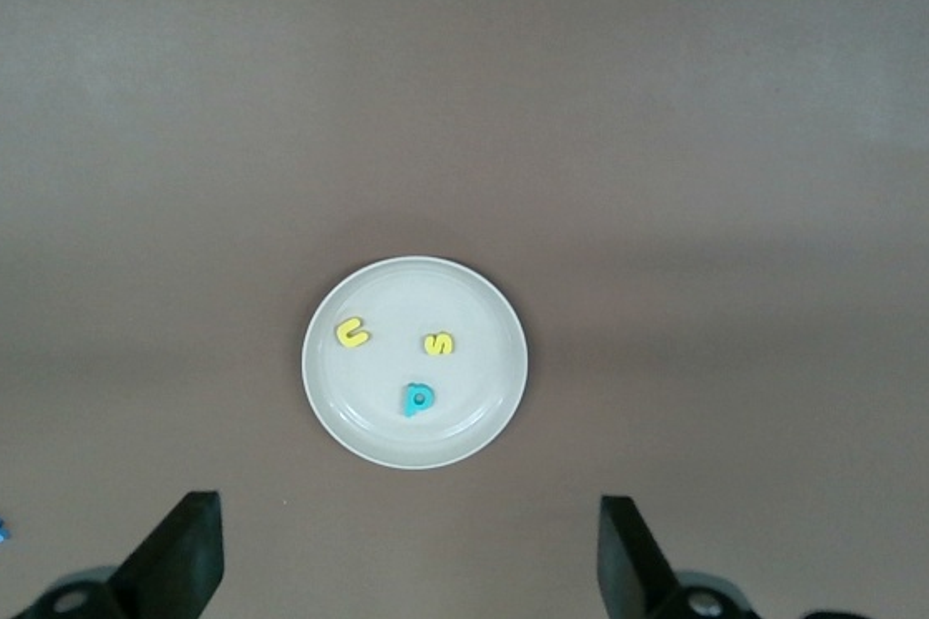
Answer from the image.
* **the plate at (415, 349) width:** 19.8 centimetres
